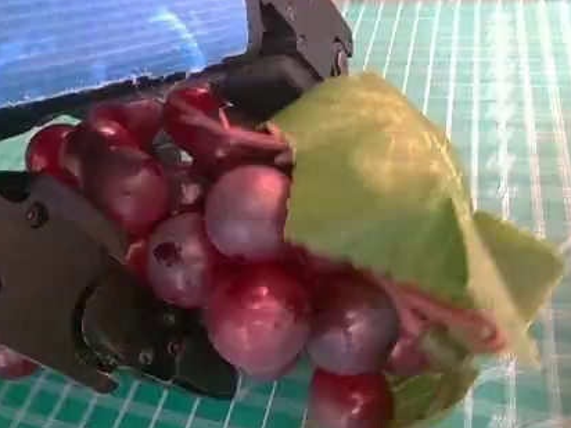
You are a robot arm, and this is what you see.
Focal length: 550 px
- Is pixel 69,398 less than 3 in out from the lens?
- No
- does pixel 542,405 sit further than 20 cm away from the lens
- No
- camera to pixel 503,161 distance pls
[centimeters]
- From the lens, pixel 503,161 is about 20.0 cm away.
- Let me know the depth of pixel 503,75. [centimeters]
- Pixel 503,75 appears at a camera distance of 23.9 cm.
